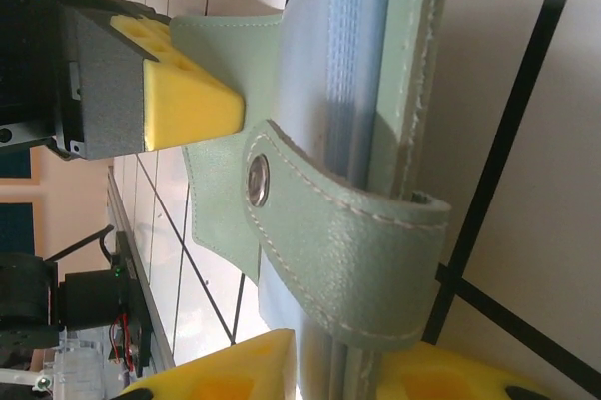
> If you reflected this image in a mirror held along its side edge, would the reflection show the metal snap at (x=258, y=171) to the right or left of the closing strap at (x=353, y=252)?
A. right
B. left
A
> Which wording, farther from or closer to, turns 'the closing strap at (x=353, y=252) is ___ the lens than the metal snap at (x=258, y=171)' into a correct statement?
A. closer to
B. farther from
A
> Does the metal snap at (x=258, y=171) sit sideways between the closing strap at (x=353, y=252) and the image's right edge?
A. no
B. yes
A
> If a printer prints this photo starting from its top edge, which of the metal snap at (x=258, y=171) or the closing strap at (x=353, y=252) gets printed first?
A. the metal snap
B. the closing strap
A
